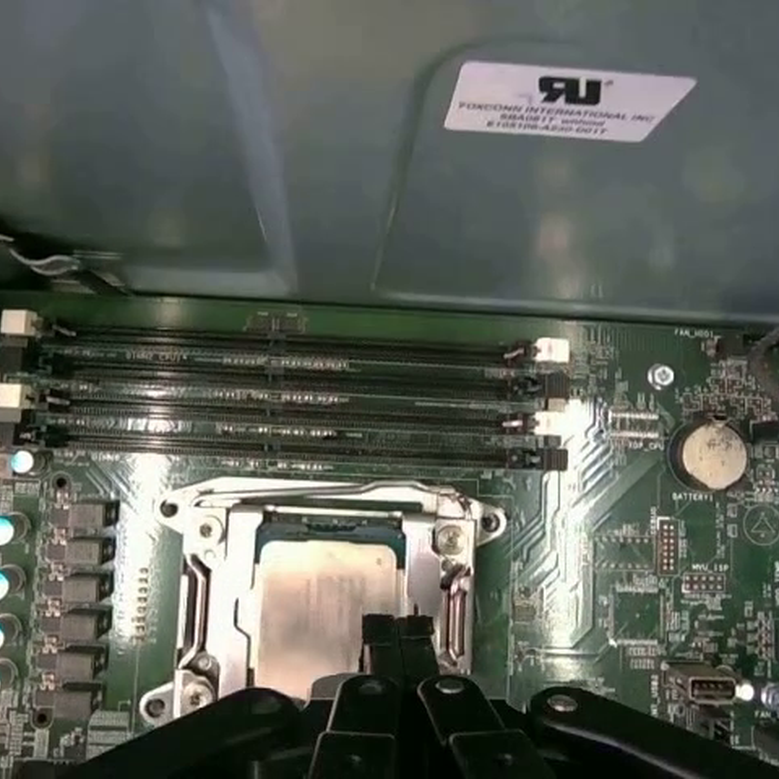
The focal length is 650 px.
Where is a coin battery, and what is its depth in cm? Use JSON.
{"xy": [705, 456], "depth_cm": 18.9}
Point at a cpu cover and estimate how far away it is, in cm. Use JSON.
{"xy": [218, 573], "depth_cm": 18.0}
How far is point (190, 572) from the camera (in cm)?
18.0
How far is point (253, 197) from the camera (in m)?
0.127
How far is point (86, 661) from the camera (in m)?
0.175
